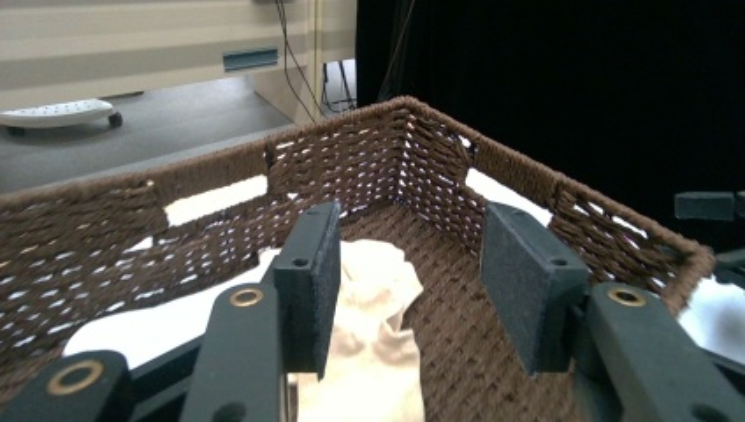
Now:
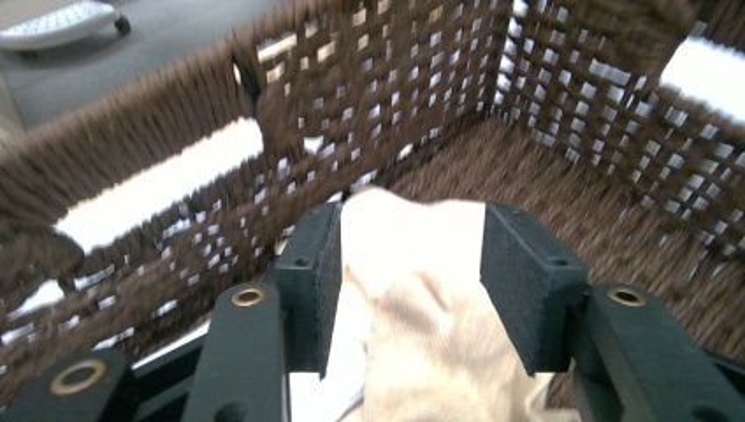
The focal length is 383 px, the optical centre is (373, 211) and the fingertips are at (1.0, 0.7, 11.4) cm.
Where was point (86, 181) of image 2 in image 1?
[189, 187]
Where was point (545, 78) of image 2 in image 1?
[420, 182]
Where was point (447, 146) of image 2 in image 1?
[367, 216]
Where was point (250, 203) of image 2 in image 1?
[253, 220]
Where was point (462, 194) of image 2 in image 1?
[374, 239]
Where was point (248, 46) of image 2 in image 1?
[273, 142]
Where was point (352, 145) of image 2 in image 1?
[312, 201]
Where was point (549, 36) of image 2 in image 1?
[420, 161]
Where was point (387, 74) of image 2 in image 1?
[334, 168]
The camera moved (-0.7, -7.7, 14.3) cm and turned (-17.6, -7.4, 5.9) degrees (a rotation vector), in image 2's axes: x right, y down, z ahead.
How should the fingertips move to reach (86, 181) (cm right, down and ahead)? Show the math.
Same point in image 1: (189, 187)
Lens distortion: small
Without the rotation = (189, 187) rotated by (17.6, 7.4, -5.9) degrees = (230, 85)
Shift in x = 230 - 86 = 144 px
Pixels from centre = 230 - 373 = -143 px
Depth = (focal length * move right - pixels from centre * move ahead) / shift = (383 * (-0.7) - (-143) * 14.3) / 144 = (-268.1 - (-2044.9)) / 144 = 1776.8 / 144 = 12.3 cm
Right of the camera = (x - centre x) * depth / focal length = (86 - 373) * 12.3 / 383 = -9.2 cm
Down from the camera = (y - centre y) * depth / focal length = (181 - 211) * 12.3 / 383 = -1.0 cm
From the fingertips = (right, down, depth) - fingertips = (-9.2, -1.0, 12.3) - (1.0, 0.7, 11.4) = (-10.2, -1.7, 0.9) cm
Would the fingertips close on that exact spot? no
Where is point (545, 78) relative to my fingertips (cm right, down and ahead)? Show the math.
Same point in image 1: (420, 182)
Lens distortion: small
Without the rotation = (420, 182) rotated by (17.6, 7.4, -5.9) degrees = (467, 46)
Shift in x = 467 - 545 = -78 px
Pixels from centre = 467 - 373 = 94 px
Depth = (focal length * move right - pixels from centre * move ahead) / shift = (383 * (-0.7) - 94 * 14.3) / (-78) = (-268.1 - 1344.2) / (-78) = -1612.3 / (-78) = 20.7 cm
Right of the camera ~ 9.4 cm
Down from the camera ~ -7.2 cm
From the fingertips = (right, down, depth) - fingertips = (9.4, -7.2, 20.7) - (1.0, 0.7, 11.4) = (8.4, -7.9, 9.3) cm
Would the fingertips close on that exact spot? no
